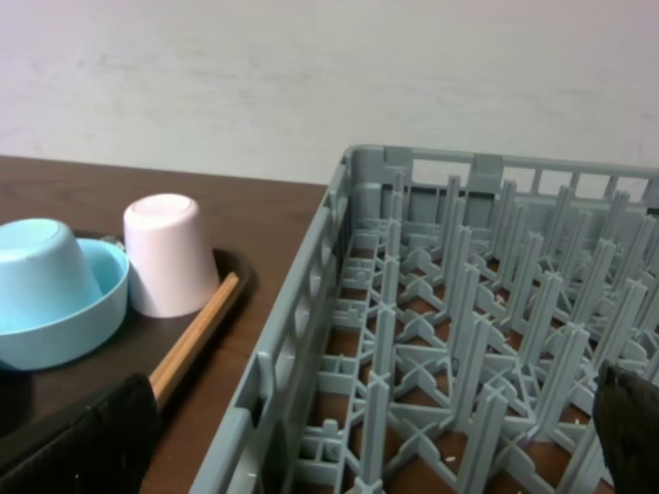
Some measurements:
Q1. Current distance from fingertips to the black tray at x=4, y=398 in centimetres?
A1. 30.9cm

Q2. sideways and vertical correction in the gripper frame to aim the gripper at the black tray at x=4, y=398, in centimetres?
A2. 23.5cm to the left and 13.9cm down

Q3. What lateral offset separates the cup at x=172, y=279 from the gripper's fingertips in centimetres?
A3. 15.2cm to the left

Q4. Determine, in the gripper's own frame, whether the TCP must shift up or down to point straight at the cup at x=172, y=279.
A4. down

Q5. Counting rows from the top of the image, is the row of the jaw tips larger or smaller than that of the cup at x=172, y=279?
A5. larger

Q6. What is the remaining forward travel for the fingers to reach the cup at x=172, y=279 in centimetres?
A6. 23.2cm

